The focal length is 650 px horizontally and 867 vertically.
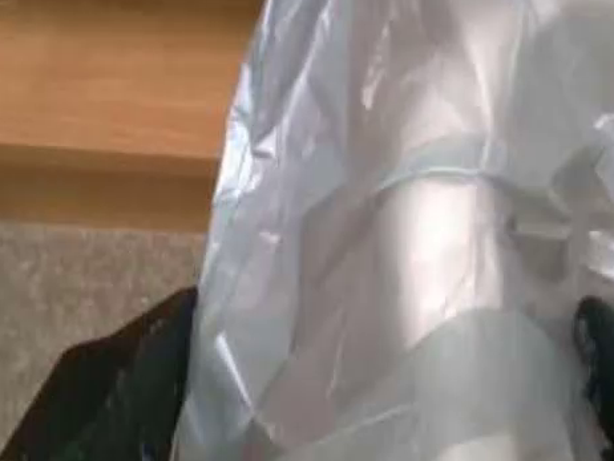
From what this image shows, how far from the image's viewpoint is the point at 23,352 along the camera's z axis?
1.221 feet

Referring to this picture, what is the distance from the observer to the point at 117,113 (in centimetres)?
36.8

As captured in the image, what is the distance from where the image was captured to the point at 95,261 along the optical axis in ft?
1.309

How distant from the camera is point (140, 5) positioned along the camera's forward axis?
40.6 cm

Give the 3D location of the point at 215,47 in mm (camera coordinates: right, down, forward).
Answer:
(-53, -80, 392)

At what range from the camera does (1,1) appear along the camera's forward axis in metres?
0.403

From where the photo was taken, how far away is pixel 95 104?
370 mm

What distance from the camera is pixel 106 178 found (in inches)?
15.00

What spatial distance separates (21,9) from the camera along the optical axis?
0.402 metres

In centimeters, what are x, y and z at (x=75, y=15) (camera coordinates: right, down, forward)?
(-13.8, -9.5, 40.1)

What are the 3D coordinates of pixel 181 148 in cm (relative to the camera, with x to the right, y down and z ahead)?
(-6.8, -3.3, 35.9)

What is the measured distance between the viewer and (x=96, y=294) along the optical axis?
389mm
